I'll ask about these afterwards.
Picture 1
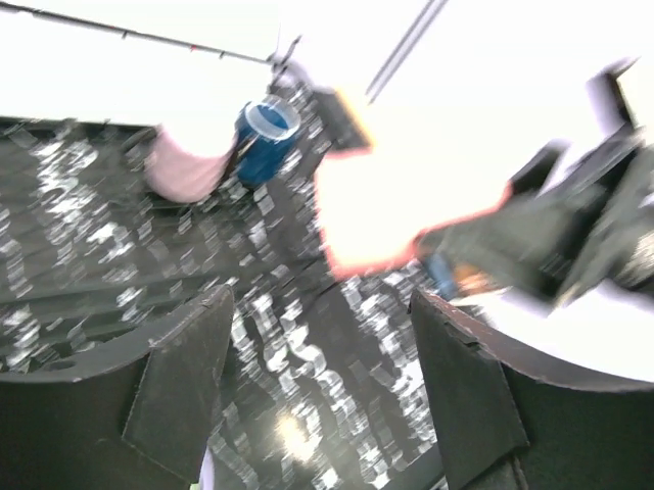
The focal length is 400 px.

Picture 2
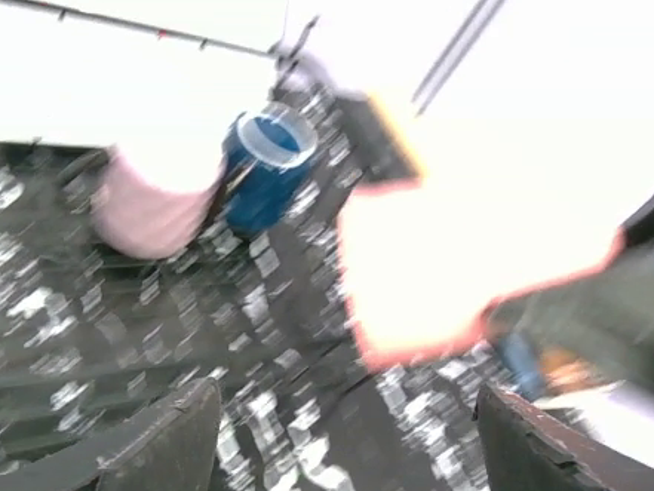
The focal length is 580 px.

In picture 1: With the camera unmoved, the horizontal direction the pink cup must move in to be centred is right.
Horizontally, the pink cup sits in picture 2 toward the left.
